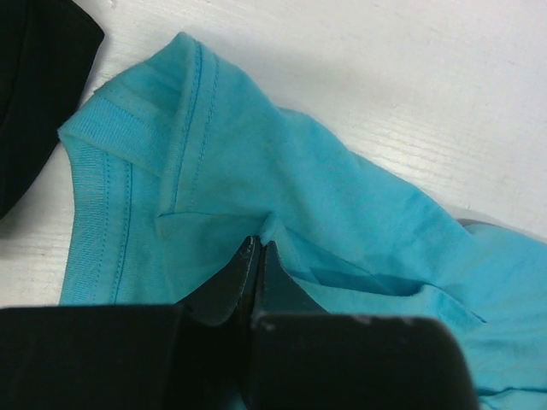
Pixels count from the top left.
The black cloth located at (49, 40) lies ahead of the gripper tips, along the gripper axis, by 2 cm.
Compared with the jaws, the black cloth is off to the left.
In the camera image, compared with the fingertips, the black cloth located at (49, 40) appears higher.
